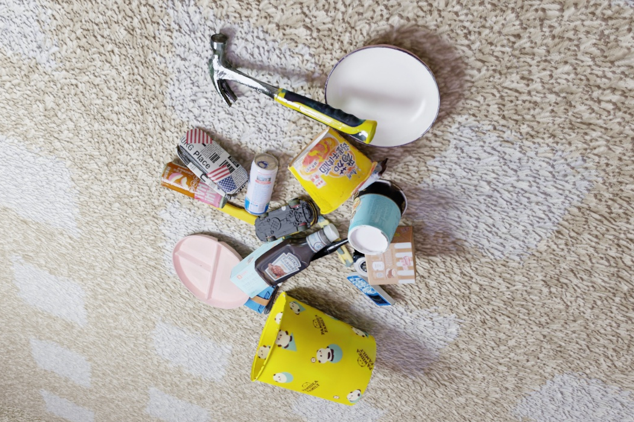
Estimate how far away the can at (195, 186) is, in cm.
120.2
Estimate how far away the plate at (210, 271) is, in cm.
139.7
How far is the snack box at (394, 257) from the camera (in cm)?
113.0
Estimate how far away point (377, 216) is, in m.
1.013
